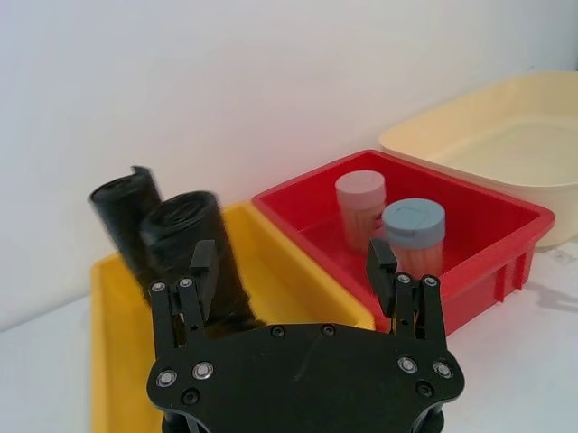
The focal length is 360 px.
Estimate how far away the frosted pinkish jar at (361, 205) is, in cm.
39.1
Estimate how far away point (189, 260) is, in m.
0.204
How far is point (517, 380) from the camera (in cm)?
24.7
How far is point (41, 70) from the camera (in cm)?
35.0
